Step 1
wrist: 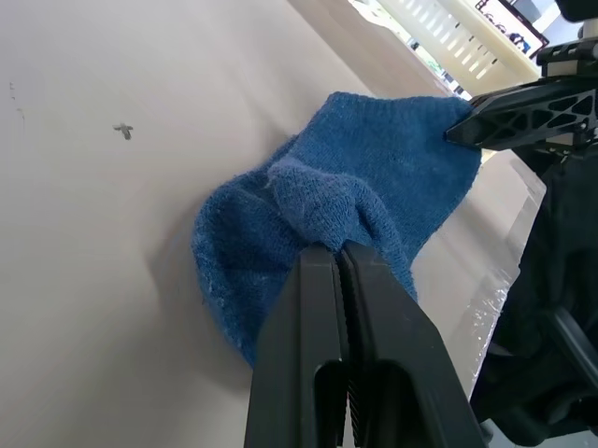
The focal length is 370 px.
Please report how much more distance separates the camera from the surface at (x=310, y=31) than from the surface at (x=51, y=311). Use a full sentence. The surface at (x=310, y=31) is farther from the camera than the surface at (x=51, y=311) by 270 mm.
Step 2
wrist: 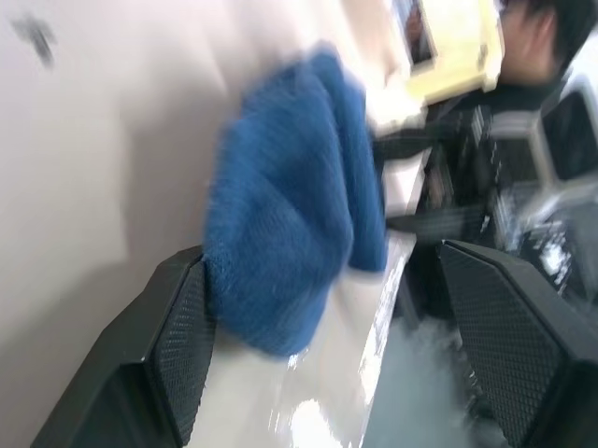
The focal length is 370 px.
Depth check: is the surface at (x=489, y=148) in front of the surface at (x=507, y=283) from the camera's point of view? no
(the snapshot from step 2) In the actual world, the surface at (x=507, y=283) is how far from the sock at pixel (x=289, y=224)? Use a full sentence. The vector from the surface at (x=507, y=283) to the sock at pixel (x=289, y=224) has a length of 55 mm.
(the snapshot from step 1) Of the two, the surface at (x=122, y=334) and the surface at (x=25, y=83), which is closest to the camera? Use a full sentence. Comparing the surface at (x=122, y=334) with the surface at (x=25, y=83), the nearer to the camera is the surface at (x=122, y=334).
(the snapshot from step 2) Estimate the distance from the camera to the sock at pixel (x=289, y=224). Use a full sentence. Along the camera's viewing axis, the sock at pixel (x=289, y=224) is 103 mm out.
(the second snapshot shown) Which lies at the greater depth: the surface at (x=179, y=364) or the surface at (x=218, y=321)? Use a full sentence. Of the two, the surface at (x=179, y=364) and the surface at (x=218, y=321), the farther is the surface at (x=218, y=321).
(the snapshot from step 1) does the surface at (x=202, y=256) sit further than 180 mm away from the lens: no
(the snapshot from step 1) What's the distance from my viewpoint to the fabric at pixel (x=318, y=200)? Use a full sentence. Measured from the camera, the fabric at pixel (x=318, y=200) is 102 mm away.
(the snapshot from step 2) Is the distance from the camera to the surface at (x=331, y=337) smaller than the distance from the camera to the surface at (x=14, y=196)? no
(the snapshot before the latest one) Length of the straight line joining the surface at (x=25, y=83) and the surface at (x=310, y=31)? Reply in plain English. Straight-line distance, the surface at (x=25, y=83) to the surface at (x=310, y=31): 297 mm.
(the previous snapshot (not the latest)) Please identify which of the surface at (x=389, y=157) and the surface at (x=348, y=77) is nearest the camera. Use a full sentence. Between the surface at (x=389, y=157) and the surface at (x=348, y=77), the one that comes first in depth is the surface at (x=389, y=157).
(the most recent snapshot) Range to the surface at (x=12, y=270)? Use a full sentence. From the lens, the surface at (x=12, y=270) is about 65 mm away.
